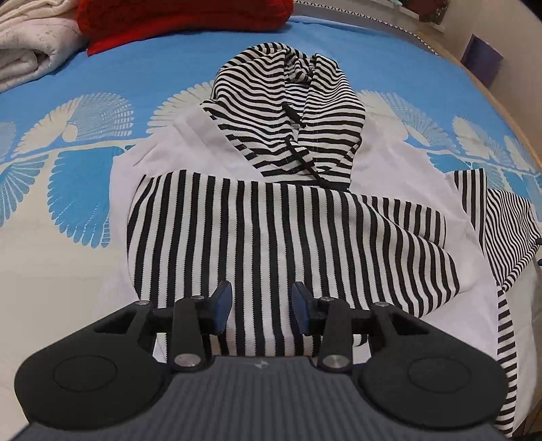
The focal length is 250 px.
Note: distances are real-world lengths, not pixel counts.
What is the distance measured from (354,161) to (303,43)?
42.8cm

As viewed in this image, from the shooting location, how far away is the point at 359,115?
0.321m

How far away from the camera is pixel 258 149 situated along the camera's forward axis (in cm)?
29.1

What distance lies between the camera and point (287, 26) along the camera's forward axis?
1.896 ft

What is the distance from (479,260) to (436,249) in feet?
0.398

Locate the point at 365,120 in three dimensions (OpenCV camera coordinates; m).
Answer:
(0.151, -0.156, 0.330)

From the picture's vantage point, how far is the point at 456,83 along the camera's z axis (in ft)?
1.947

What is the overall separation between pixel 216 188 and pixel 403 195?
0.238 metres

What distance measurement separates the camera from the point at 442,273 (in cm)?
23.6

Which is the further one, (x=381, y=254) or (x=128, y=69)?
(x=128, y=69)

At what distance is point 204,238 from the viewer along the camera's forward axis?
0.234 meters

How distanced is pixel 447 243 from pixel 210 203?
0.980ft

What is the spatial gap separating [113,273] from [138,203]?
0.253 feet

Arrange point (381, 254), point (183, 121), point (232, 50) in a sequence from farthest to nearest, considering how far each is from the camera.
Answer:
point (232, 50) > point (183, 121) > point (381, 254)

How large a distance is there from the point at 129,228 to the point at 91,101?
330 mm

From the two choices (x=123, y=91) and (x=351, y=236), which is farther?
(x=123, y=91)

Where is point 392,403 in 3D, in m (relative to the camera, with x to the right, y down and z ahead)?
(0.029, 0.040, 0.040)

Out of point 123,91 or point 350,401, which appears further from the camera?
point 123,91

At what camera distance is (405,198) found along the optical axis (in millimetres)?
295

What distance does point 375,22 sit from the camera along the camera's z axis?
792 millimetres

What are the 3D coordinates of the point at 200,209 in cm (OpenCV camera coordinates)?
(-6.3, -1.6, 24.2)

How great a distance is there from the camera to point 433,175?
0.320 m

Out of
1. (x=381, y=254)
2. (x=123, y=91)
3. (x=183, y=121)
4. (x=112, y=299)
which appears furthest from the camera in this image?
(x=123, y=91)
